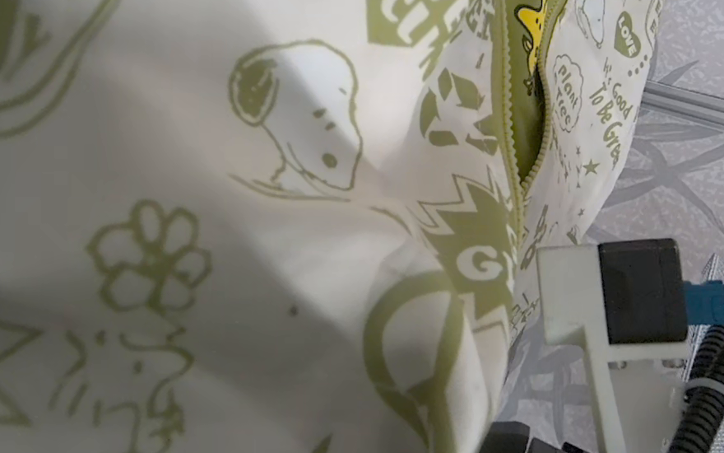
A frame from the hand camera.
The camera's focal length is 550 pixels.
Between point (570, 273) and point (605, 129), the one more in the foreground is point (570, 273).
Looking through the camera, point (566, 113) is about 0.336 m away.
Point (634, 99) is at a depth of 0.369 m.
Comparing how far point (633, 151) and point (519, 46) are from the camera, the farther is point (633, 151).
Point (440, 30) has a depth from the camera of 0.137 m.
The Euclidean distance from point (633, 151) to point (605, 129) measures 0.581 m.
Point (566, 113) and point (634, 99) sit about 0.074 m from each other.
